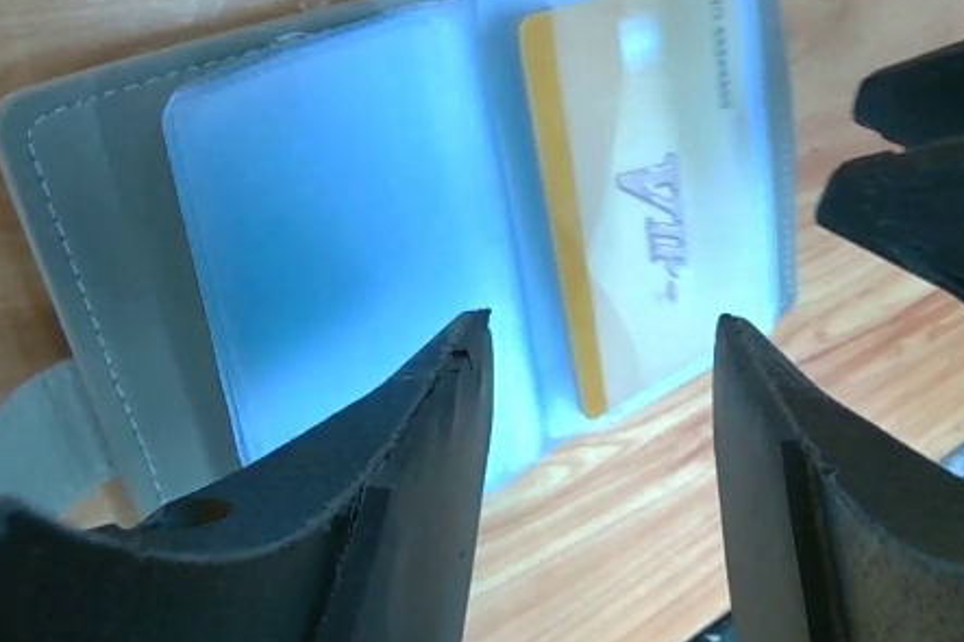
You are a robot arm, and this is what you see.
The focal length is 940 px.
How far away from the fingertips is the yellow-orange credit card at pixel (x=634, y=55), in centimeters? Roughly is fine. -> Straight-line range from the fingertips to the yellow-orange credit card: 6 cm.
